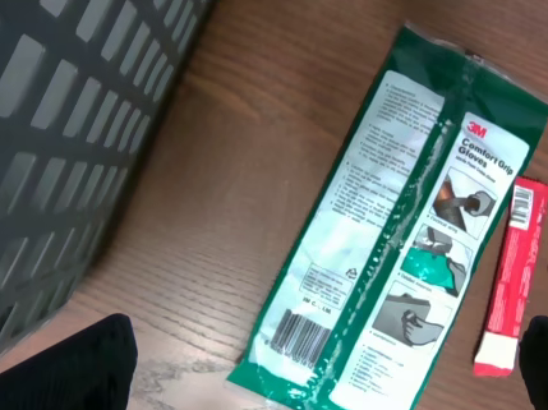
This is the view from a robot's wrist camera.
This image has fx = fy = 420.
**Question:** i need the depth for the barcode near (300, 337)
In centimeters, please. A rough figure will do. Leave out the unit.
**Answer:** 30

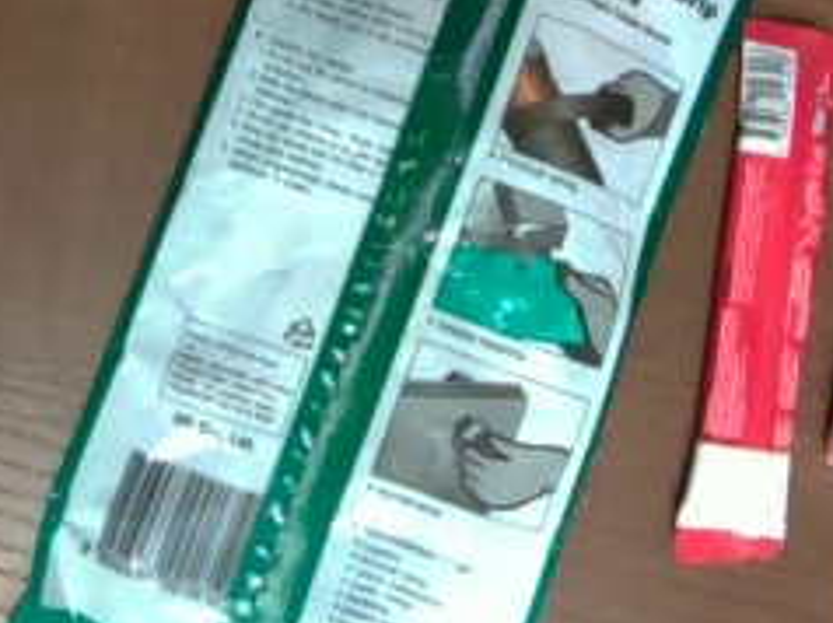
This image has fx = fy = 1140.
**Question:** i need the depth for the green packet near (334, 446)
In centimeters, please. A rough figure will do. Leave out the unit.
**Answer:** 31

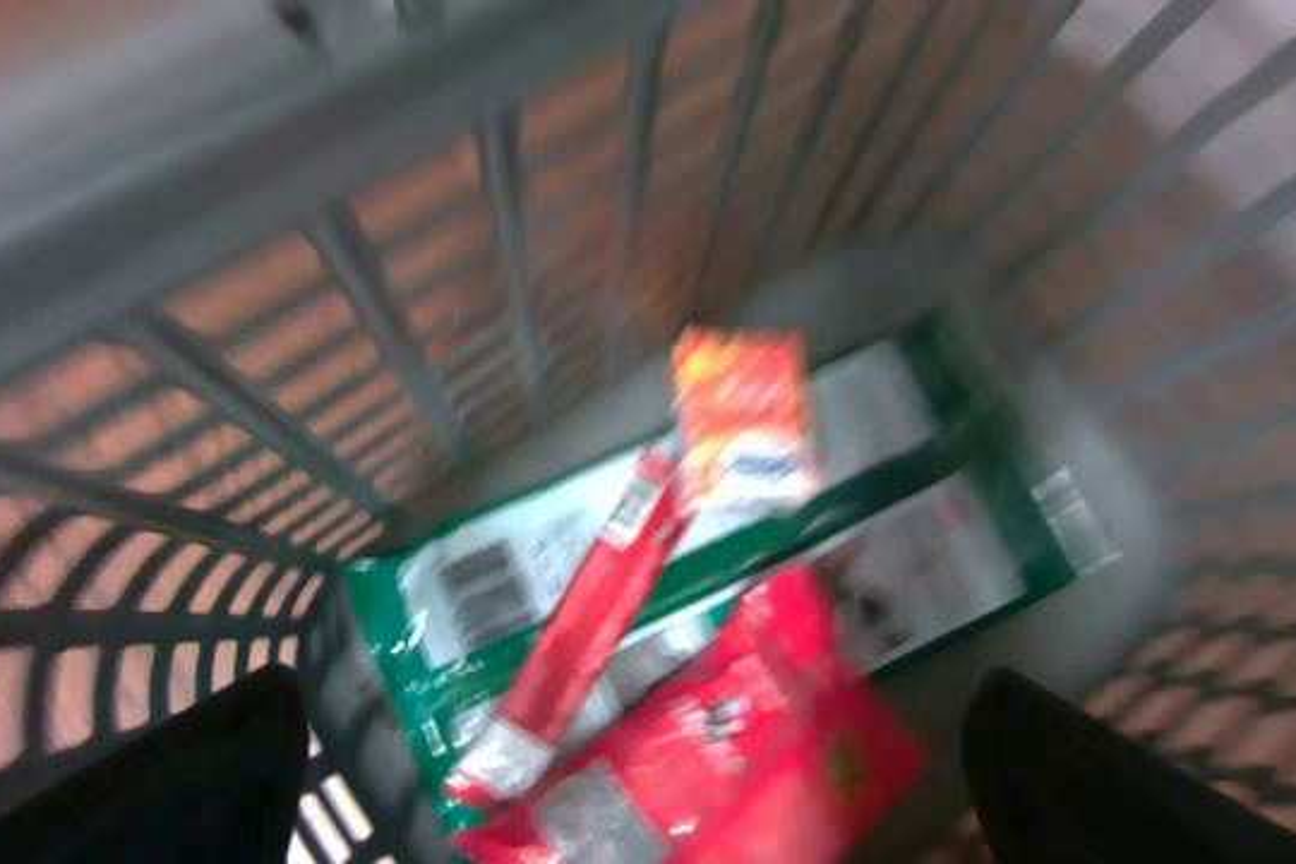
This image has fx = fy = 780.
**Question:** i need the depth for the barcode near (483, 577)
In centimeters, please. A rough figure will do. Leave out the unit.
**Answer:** 33

